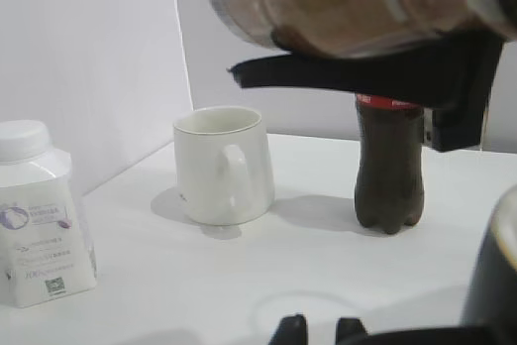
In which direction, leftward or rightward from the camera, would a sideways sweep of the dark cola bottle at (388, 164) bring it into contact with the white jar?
leftward
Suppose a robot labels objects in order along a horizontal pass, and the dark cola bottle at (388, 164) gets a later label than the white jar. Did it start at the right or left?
left
